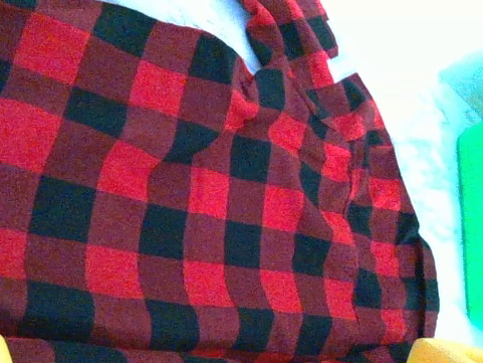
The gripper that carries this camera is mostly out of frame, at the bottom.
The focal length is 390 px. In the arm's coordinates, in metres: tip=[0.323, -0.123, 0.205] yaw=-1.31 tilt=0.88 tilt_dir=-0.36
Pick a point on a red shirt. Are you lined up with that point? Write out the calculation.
Red shirt: at (166, 197)
Where the gripper would land if it went straight down: (49, 322)
Gap right in the image: about 0.087 m
Gap up in the image: about 0.094 m
Image right, in the arm's axes = (cos(yaw), sin(yaw)) = (cos(-1.31), sin(-1.31)) = (0.258, -0.966)
Image up, in the arm's axes = (-sin(yaw), cos(yaw)) = (0.966, 0.258)
Move = gap right * image right + gap up * image up = 0.087 * (0.258, -0.966) + 0.094 * (0.966, 0.258) = (0.113, -0.060) m
Target = tip + move = (0.323, -0.123) + (0.113, -0.060) = (0.436, -0.183) m
Distance to move = sqrt(0.113^2 + (-0.060)^2) = 0.128 m
Lined up (within 0.02 m)? 0.128 >= 0.02, so no
